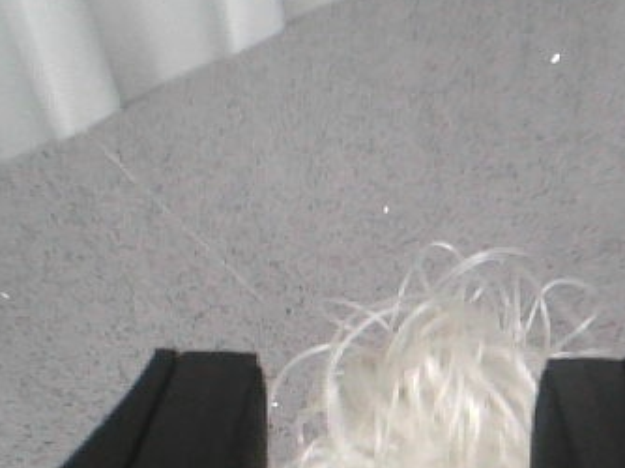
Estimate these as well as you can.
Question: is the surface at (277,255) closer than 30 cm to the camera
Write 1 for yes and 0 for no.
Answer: 0

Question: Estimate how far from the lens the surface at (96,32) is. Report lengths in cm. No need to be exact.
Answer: About 59 cm

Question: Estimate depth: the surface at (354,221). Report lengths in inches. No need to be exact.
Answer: About 20 in

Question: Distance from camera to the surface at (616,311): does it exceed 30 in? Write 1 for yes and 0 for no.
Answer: 0

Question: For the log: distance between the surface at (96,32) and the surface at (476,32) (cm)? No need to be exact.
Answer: About 26 cm

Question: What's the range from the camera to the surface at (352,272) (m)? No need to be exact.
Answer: About 0.49 m

